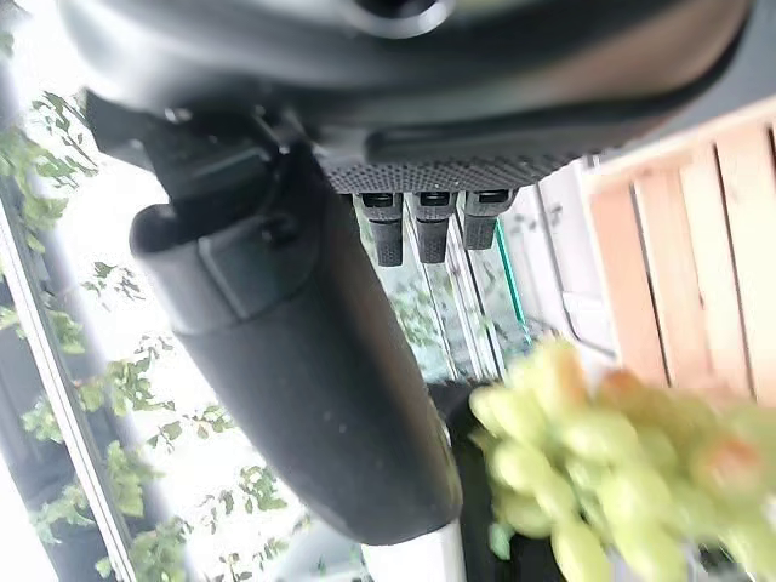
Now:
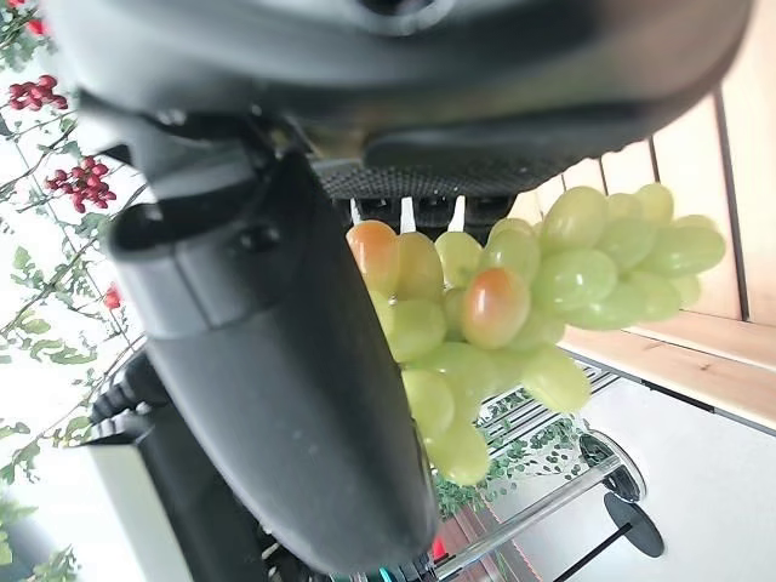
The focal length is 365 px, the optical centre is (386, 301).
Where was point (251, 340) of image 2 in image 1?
moved
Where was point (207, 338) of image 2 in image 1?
moved
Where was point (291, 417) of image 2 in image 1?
moved
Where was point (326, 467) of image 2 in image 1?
moved
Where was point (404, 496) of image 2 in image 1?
on the gripper
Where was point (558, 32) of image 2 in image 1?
on the gripper
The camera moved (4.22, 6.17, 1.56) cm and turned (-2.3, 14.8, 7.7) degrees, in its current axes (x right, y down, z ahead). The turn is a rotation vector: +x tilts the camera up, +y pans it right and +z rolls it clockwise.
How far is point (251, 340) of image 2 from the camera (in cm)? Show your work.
Match in image 1: it moved, so can't triangulate
Depth ≈ 5.7 cm
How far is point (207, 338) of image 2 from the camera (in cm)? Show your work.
Match in image 1: it moved, so can't triangulate
Depth ≈ 5.6 cm
